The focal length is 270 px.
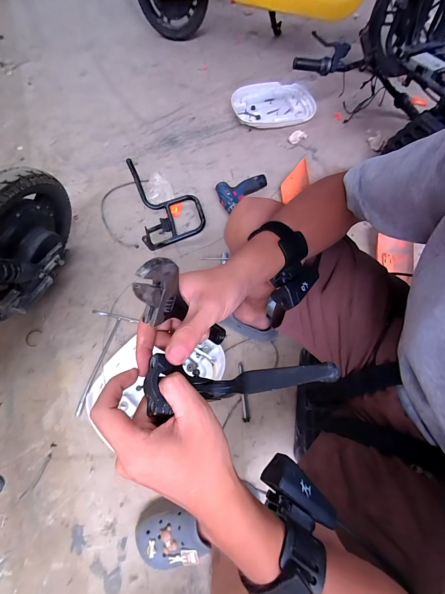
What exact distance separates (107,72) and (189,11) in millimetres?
608

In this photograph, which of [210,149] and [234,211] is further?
[210,149]

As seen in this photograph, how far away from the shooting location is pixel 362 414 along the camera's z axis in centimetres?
41.9

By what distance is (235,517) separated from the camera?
19.2 centimetres

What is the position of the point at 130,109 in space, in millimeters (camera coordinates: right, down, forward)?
(-411, -839, 1192)

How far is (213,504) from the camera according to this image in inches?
7.55

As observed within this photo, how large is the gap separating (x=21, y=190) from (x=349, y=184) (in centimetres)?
64.4

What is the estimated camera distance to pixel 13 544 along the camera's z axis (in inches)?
23.18

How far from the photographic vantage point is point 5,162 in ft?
3.511

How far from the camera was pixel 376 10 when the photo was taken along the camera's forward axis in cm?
104.9

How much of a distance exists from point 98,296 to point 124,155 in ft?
2.020

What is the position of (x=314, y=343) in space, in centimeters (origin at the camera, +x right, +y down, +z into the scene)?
(15.9, 8.1, 45.9)

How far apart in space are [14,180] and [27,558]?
80.9 cm

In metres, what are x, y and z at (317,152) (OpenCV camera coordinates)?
(0.390, -0.594, 1.099)

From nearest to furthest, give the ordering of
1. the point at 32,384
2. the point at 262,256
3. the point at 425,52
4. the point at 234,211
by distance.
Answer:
the point at 262,256 → the point at 234,211 → the point at 32,384 → the point at 425,52

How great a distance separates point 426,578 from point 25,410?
83.9cm

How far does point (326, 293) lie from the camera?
15.73 inches

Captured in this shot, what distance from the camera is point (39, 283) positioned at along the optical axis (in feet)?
2.125

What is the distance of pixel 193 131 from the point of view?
3.842 ft

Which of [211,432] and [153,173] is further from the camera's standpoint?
[153,173]

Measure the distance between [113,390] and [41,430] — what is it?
67.5cm

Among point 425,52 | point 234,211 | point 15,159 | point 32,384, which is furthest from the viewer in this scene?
point 15,159
